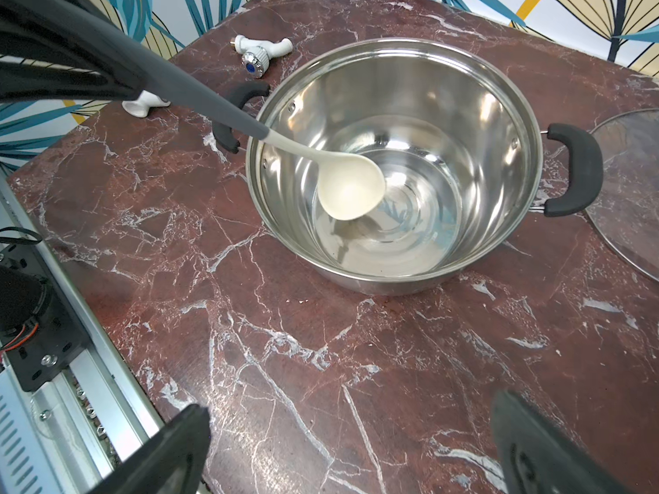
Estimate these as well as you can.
Input: How much farther into the scene does the spot at (4, 150) lie than the spoon at (349, 183)?
Output: ~205 millimeters
Input: From the camera's point of view, which is nearer: the spot at (348, 380) or the spot at (85, 298)?
Output: the spot at (348, 380)
Input: How far does the pot at (459, 116) lie from the point of view of this shot?
Output: ~312 millimeters
Input: How far off is the metal rail at (99, 359) from whoever took this picture?
Output: ~352 millimeters
Input: What's the depth of the spot at (45, 175) in this frame?
Output: ~487 millimeters
Input: How far back from the lens is the spot at (449, 113)?
Output: ~320 millimeters
Input: For my depth test, please say which of the spot at (258, 125) and the spot at (491, 279) is the farther object.
Output: the spot at (491, 279)
